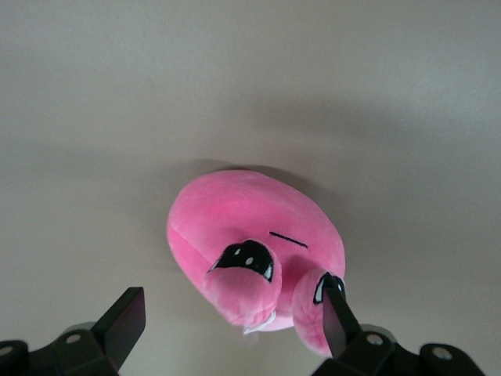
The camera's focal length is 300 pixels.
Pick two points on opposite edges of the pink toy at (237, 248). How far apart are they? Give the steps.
Physical size ~ 16.0 cm
Edge pixels: (166, 229), (341, 277)
Size in the image = sqrt((341 - 166)**2 + (277 - 229)**2) = 181 px
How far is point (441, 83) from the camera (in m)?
0.323
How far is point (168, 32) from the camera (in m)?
0.301
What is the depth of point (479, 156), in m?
0.352
